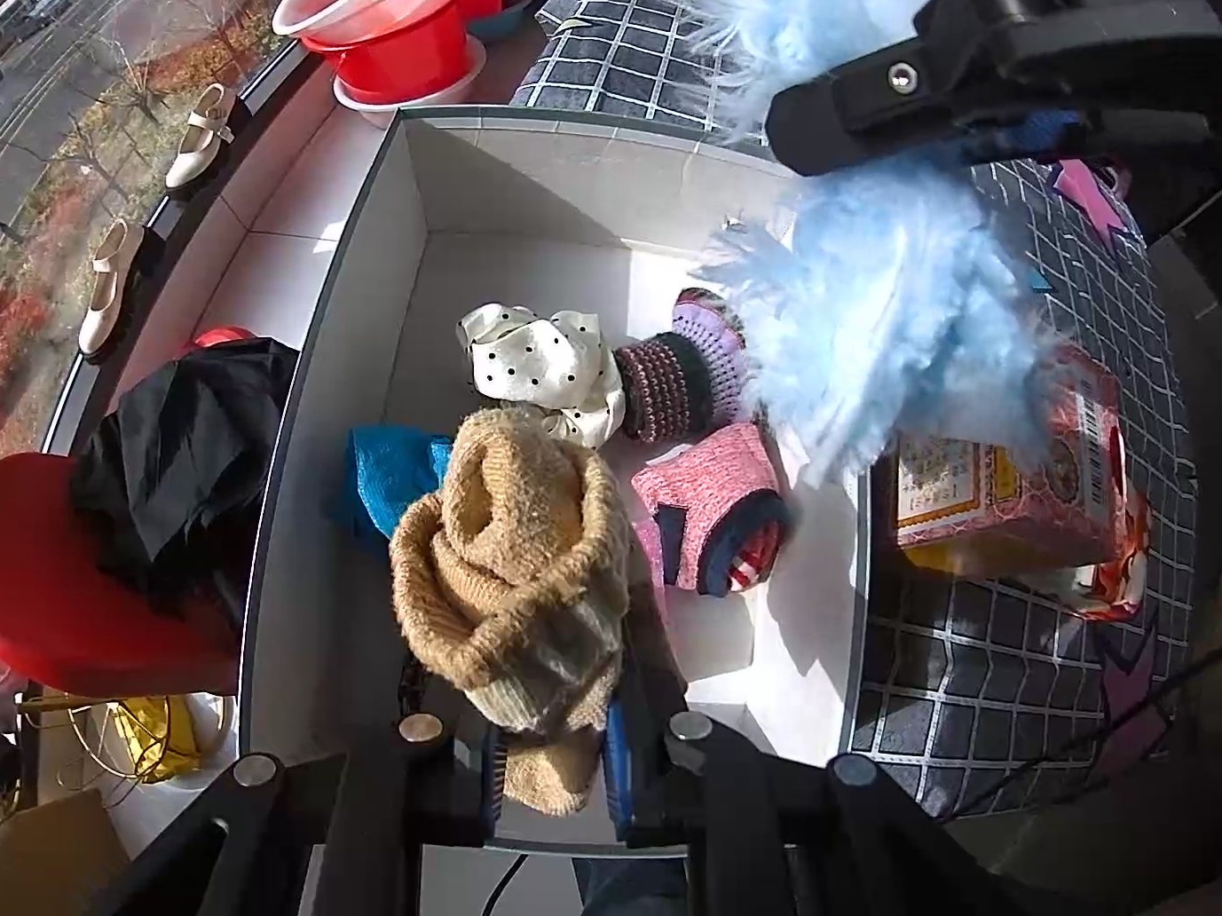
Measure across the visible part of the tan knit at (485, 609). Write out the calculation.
Actual size ≈ 4.0 cm
Edges: (394, 608), (630, 612)
Size in pixels = √((630 - 394)² + (612 - 608)²) = 236 px
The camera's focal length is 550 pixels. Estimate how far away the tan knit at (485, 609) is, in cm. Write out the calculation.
Distance = focal length · actual size / size in pixels = 550 · 4.0 / 236 = 9.3 cm
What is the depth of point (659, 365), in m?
0.227
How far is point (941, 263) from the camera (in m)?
0.073
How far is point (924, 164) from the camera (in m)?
0.069
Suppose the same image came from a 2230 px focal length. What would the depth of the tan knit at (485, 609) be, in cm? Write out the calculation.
Distance = focal length · actual size / size in pixels = 2230 · 4.0 / 236 = 37.8 cm
